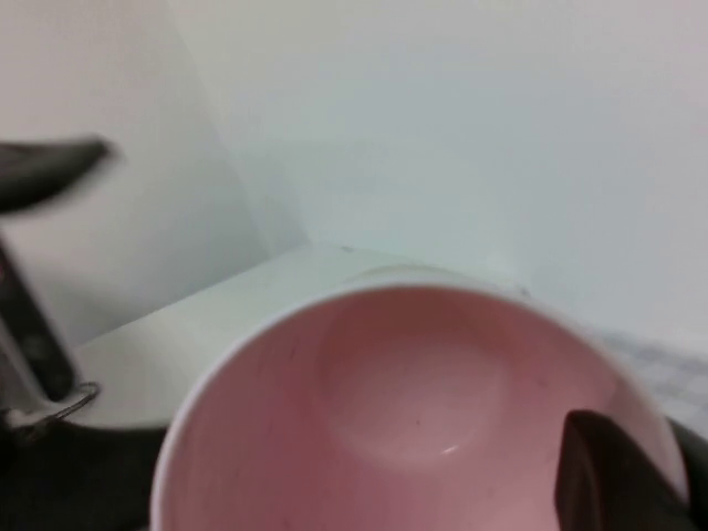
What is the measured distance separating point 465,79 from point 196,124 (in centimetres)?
53.1

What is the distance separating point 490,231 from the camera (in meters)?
0.71

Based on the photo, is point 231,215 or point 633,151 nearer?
point 633,151

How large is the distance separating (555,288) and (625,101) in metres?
0.21

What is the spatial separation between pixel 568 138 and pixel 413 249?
0.28 metres

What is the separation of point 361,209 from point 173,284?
367 mm

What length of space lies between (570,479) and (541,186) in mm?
559

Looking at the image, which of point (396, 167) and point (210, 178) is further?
point (210, 178)

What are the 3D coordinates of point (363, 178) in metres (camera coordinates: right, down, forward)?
(0.023, -0.119, 0.841)

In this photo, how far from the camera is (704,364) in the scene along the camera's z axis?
0.59 meters

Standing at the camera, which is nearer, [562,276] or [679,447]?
[679,447]

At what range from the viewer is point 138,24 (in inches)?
37.41

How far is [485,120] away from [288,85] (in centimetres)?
31.6

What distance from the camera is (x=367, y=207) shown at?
2.840 feet

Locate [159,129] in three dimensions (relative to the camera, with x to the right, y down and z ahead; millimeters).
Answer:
(-276, -214, 1001)

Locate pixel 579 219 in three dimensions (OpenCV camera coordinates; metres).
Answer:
(0.216, -0.049, 0.620)

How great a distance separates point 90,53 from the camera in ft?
2.99

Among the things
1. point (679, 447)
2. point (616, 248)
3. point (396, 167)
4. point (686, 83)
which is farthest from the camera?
point (396, 167)

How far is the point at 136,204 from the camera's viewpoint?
1.00 metres

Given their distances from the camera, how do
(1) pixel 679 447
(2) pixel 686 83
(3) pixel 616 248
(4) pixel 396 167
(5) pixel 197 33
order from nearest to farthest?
1. (1) pixel 679 447
2. (2) pixel 686 83
3. (3) pixel 616 248
4. (4) pixel 396 167
5. (5) pixel 197 33

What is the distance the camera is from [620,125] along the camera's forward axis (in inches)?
21.39

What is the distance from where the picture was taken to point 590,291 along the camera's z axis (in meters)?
0.65

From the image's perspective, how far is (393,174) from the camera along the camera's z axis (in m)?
0.79
